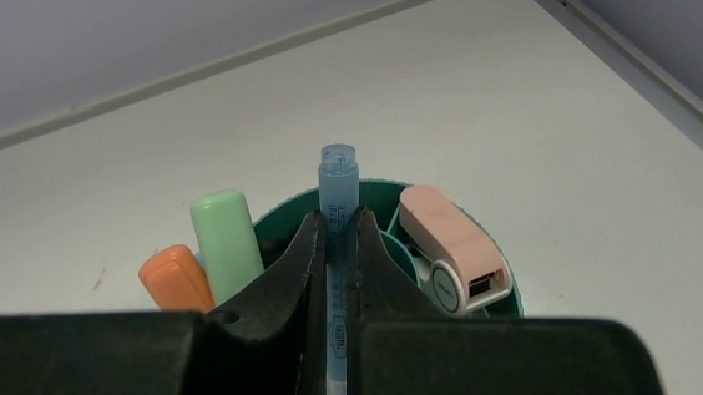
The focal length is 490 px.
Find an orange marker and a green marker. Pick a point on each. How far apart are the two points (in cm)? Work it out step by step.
Orange marker: at (173, 279), depth ≈ 20.2 cm
Green marker: at (221, 214), depth ≈ 20.2 cm
Gap in the image plane ≈ 3.3 cm
Depth gap = 20.2 − 20.2 = 0.0 cm
Straight-line distance = √(gap in the image plane² + depth gap²) = √(3.3² + 0.0²) = 3.3 cm
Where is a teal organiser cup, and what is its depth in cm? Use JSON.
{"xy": [378, 195], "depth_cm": 26.5}
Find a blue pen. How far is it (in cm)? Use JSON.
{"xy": [339, 180], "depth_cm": 13.3}
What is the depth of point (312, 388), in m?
0.079
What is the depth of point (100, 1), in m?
0.437
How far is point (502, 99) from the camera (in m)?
0.417
